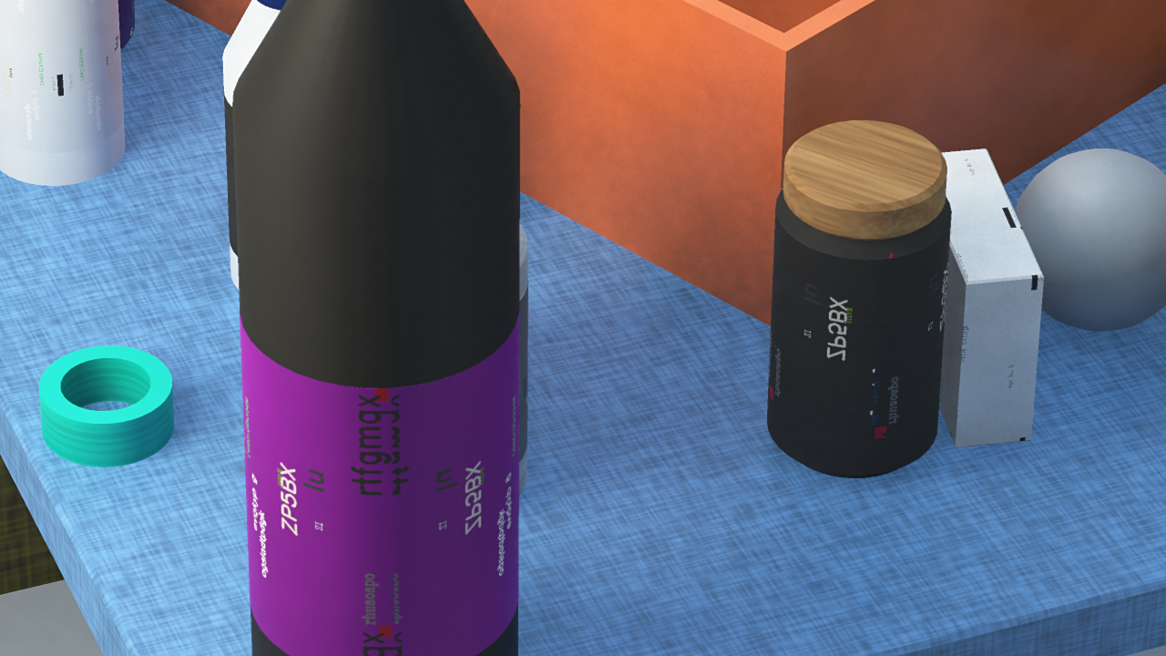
(1) Say the depth of the jar located at column 858, row 299.
Solution: Roughly 1.69 m
(2) Say the depth of pixel column 131, row 326.
Solution: Roughly 1.81 m
(3) Say the depth of pixel column 957, row 441.
Solution: Roughly 1.75 m
(4) Say the depth of the ball located at column 1099, row 238.
Solution: Roughly 1.77 m
(5) Say the depth of pixel column 823, row 333.
Solution: Roughly 1.70 m
(6) Say the depth of pixel column 235, row 357.
Solution: Roughly 1.80 m
(7) Quick one: depth of the box located at column 987, row 310?
Solution: Roughly 1.72 m
